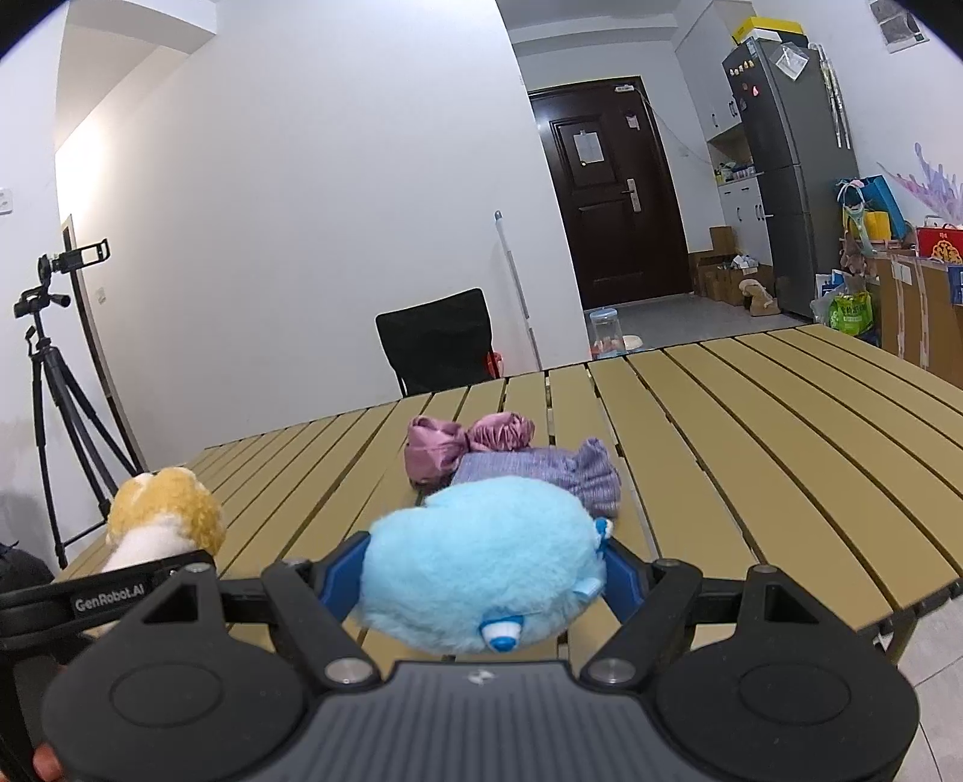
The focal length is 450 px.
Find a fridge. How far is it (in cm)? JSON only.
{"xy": [800, 159], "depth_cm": 163.6}
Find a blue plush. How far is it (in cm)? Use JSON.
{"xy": [493, 552], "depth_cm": 10.9}
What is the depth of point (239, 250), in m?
1.759
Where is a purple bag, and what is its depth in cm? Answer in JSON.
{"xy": [587, 473], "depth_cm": 28.6}
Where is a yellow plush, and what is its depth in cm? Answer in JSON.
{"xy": [165, 514], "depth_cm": 19.4}
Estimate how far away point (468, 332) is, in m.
1.345
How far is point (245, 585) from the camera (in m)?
0.086
